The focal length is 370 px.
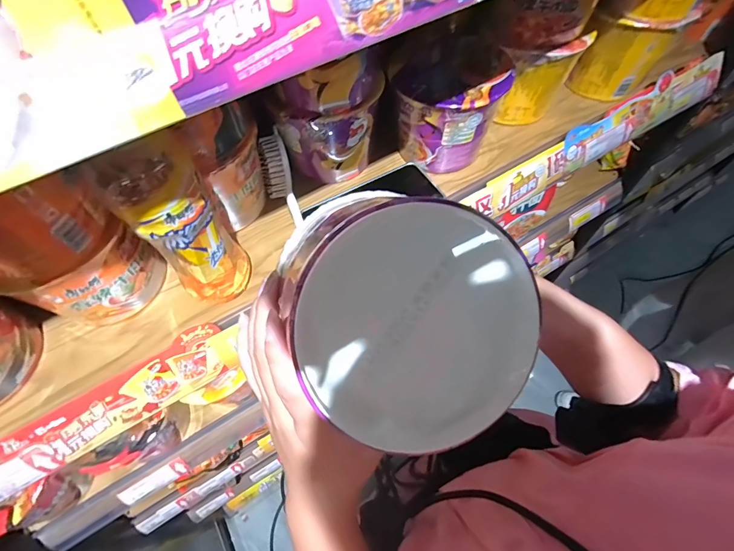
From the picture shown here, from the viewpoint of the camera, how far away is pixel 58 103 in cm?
14.8

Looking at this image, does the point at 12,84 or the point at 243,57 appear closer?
the point at 12,84

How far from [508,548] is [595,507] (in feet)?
0.190

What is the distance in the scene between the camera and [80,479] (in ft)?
1.685

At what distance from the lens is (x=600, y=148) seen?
1.652 ft

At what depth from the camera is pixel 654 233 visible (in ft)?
5.125

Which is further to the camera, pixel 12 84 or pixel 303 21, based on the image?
pixel 303 21

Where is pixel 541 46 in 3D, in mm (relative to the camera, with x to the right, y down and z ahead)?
(195, -256, 415)

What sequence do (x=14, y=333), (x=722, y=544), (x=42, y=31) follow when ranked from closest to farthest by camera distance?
(x=42, y=31)
(x=722, y=544)
(x=14, y=333)

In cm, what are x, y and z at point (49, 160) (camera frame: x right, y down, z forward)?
(-13.4, -4.8, 15.7)

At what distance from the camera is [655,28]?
1.382ft

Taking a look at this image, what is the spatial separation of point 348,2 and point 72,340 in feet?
1.297

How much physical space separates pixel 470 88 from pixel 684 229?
1.676 metres

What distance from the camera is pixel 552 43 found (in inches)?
16.20

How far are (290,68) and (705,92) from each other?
0.689 metres

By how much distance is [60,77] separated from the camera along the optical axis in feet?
0.474

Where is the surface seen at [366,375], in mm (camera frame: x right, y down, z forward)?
(0, 44, 163)

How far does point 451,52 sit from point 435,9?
240 millimetres

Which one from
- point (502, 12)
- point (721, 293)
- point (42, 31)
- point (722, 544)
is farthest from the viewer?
point (721, 293)

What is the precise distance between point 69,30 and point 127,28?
0.064 ft

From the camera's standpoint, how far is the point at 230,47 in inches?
6.55

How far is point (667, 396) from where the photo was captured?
0.291 metres
